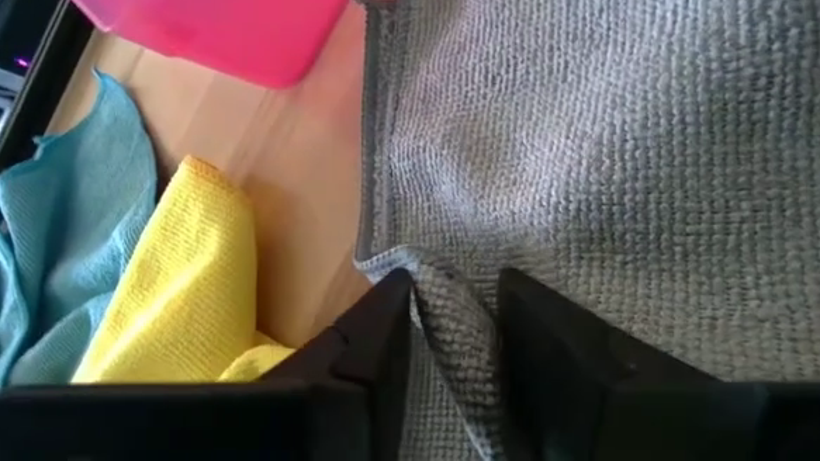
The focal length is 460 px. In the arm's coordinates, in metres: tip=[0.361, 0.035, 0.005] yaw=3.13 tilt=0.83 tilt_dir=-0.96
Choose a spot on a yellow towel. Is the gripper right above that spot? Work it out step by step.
Yellow towel: at (177, 335)
Going straight down, the gripper lands at: (461, 291)
Offset right in the image ≈ -0.088 m
Offset up in the image ≈ -0.009 m
Image right, in the arm's axes = (cos(yaw), sin(yaw)) = (cos(3.13), sin(3.13)) = (-1.000, 0.012)
Image up, in the arm's axes = (-sin(yaw), cos(yaw)) = (-0.012, -1.000)
Move = offset right × image right + offset up × image up = -0.088 × (-1.000, 0.012) + (-0.009) × (-0.012, -1.000) = (0.088, 0.008) m
New position = tip + move = (0.361, 0.035) + (0.088, 0.008) = (0.449, 0.043) m
Distance to move = √(0.088² + 0.008²) = 0.088 m
Lined up (within 0.02 m)? 0.088 ≥ 0.02, so no
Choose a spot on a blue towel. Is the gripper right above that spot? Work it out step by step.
Blue towel: at (52, 236)
Going straight down, the gripper lands at: (461, 291)
Offset right in the image ≈ -0.267 m
Offset up in the image ≈ 0.050 m
Image right, in the arm's axes = (cos(yaw), sin(yaw)) = (cos(3.13), sin(3.13)) = (-1.000, 0.012)
Image up, in the arm's axes = (-sin(yaw), cos(yaw)) = (-0.012, -1.000)
Move = offset right × image right + offset up × image up = -0.267 × (-1.000, 0.012) + 0.050 × (-0.012, -1.000) = (0.266, -0.053) m
New position = tip + move = (0.361, 0.035) + (0.266, -0.053) = (0.627, -0.018) m
Distance to move = √(0.266² + (-0.053)²) = 0.271 m
Lined up (within 0.02 m)? 0.271 ≥ 0.02, so no
